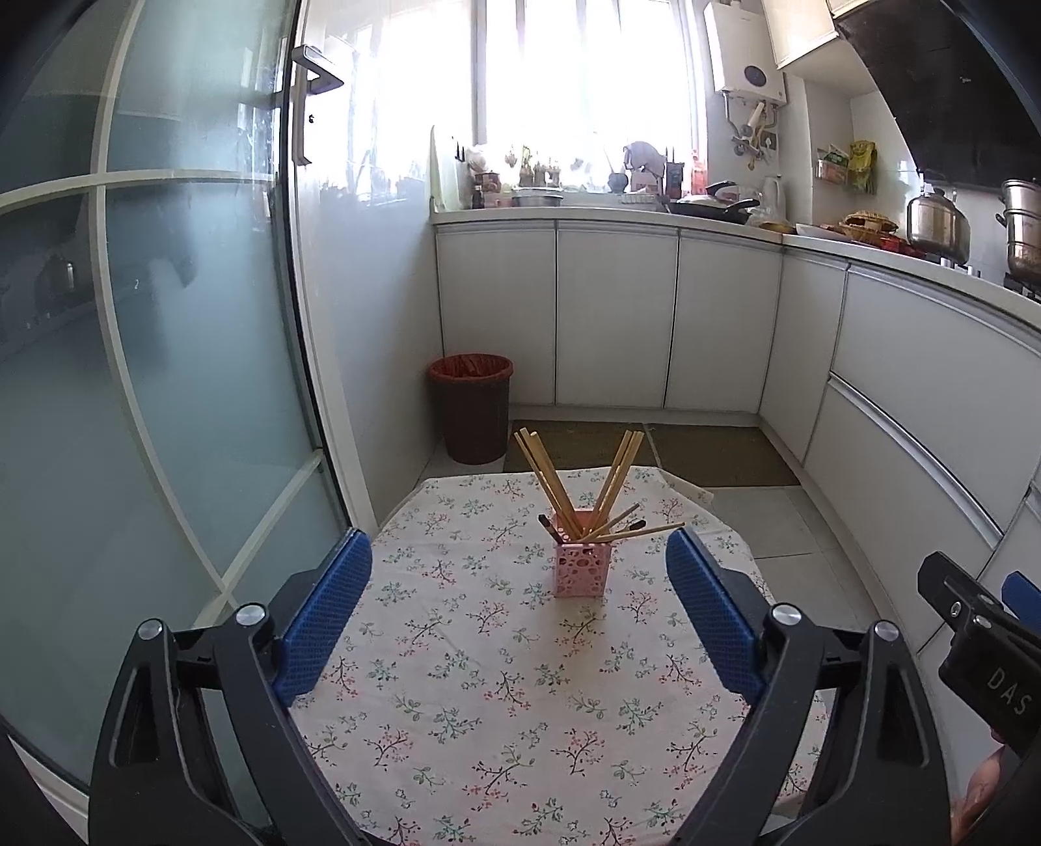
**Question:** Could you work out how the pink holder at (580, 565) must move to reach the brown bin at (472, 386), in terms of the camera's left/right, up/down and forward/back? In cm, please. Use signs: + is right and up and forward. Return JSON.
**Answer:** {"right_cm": -21.5, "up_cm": 29.1, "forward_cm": 66.2}

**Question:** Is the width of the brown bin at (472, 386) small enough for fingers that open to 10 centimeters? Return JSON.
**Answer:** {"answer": false}

